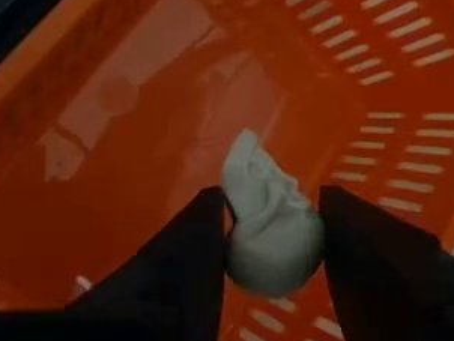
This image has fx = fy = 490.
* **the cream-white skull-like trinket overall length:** 31 millimeters
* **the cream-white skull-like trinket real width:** 16 millimeters
